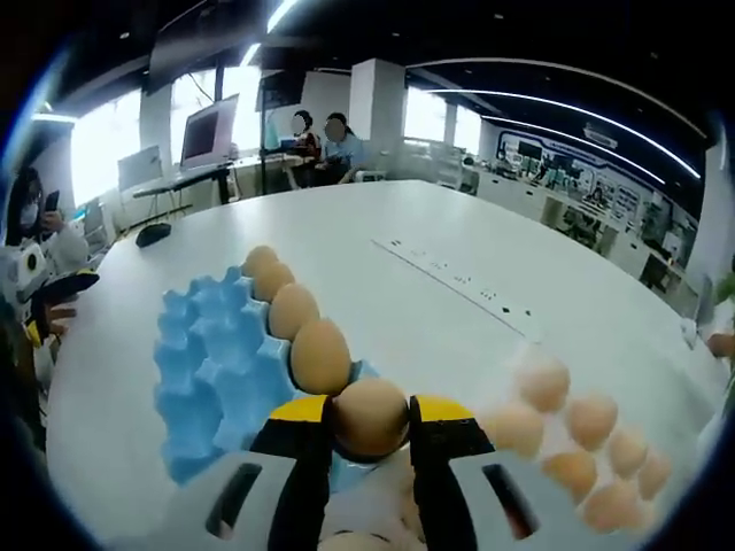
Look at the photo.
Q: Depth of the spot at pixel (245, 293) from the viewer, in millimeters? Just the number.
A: 198
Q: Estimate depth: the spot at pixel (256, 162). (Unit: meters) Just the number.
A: 1.775
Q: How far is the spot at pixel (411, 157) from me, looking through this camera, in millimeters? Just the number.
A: 1788
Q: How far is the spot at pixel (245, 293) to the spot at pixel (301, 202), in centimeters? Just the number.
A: 43.6
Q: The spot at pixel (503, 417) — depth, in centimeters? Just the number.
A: 10.2
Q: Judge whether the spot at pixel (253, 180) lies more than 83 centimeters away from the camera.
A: yep
